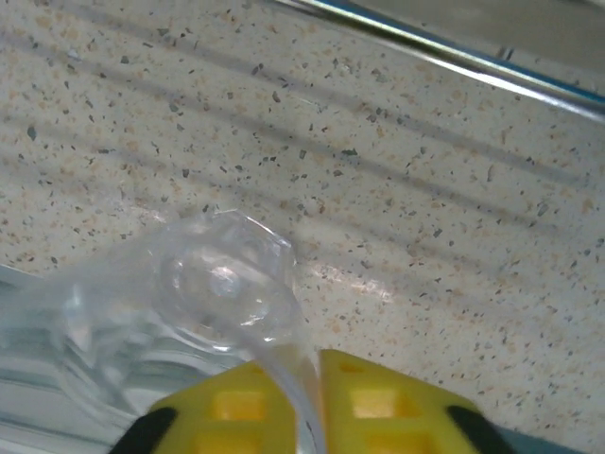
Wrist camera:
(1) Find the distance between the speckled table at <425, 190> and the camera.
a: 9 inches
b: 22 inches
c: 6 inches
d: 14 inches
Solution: c
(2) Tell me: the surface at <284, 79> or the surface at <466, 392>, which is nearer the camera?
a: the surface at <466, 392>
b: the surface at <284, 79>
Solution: b
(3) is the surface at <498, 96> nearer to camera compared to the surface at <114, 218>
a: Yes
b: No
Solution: a
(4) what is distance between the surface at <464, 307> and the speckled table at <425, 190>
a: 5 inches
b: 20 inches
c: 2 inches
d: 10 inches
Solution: c
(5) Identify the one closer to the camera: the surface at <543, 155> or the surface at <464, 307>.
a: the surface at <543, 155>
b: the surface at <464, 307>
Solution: a
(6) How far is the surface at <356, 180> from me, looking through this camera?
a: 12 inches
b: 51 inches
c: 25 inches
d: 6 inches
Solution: d
